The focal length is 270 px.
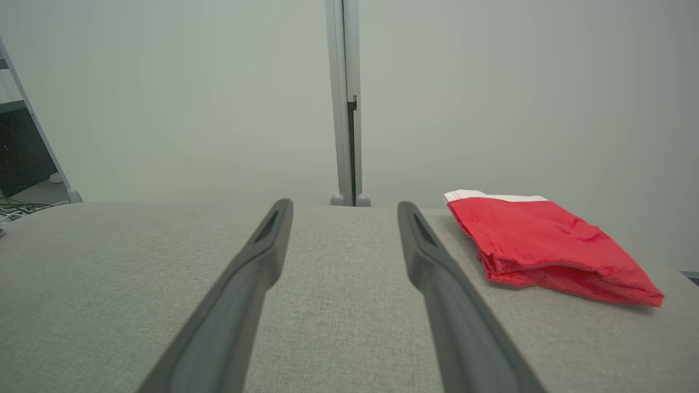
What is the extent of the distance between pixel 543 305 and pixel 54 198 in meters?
2.114

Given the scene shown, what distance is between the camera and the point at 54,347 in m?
0.215

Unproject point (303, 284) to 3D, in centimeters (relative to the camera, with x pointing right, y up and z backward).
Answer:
(-4.3, -9.1, -26.7)

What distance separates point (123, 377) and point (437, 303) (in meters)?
0.255

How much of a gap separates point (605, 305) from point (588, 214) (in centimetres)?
53.8

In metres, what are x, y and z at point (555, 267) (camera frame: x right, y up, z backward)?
(0.192, -0.068, -0.238)

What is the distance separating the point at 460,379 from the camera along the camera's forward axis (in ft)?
0.181

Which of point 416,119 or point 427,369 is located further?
point 416,119

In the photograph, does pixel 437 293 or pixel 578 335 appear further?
pixel 578 335

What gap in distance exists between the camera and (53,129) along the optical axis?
2.615 feet

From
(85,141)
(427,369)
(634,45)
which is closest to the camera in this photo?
(427,369)

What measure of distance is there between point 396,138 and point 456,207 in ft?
1.087

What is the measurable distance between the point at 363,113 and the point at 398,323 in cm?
49.7

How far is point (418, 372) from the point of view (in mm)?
189

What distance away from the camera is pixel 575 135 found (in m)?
0.560

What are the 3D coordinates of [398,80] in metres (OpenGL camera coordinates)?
(0.112, 0.247, -0.576)

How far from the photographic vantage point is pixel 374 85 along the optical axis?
1.931 feet

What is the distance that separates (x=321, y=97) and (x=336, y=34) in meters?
0.135

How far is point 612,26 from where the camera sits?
464mm

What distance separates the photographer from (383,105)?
604 mm

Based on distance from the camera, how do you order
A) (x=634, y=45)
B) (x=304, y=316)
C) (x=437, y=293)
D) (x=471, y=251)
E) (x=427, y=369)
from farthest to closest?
(x=634, y=45) → (x=471, y=251) → (x=304, y=316) → (x=427, y=369) → (x=437, y=293)

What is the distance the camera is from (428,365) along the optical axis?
19.3 centimetres

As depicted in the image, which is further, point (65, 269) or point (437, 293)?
point (65, 269)
